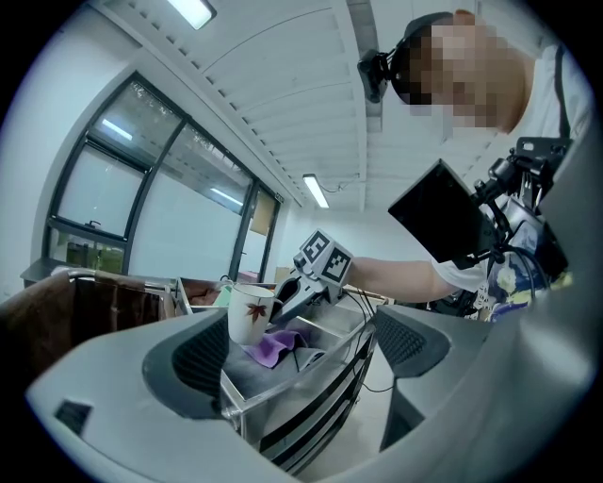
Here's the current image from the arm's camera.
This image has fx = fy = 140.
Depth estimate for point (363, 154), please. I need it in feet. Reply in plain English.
It's roughly 5.6 ft from the lens.

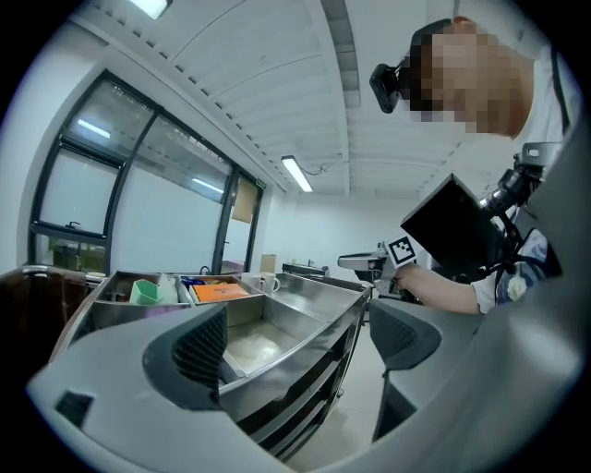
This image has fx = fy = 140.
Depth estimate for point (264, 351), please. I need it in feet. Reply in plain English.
It's roughly 0.8 ft from the lens.

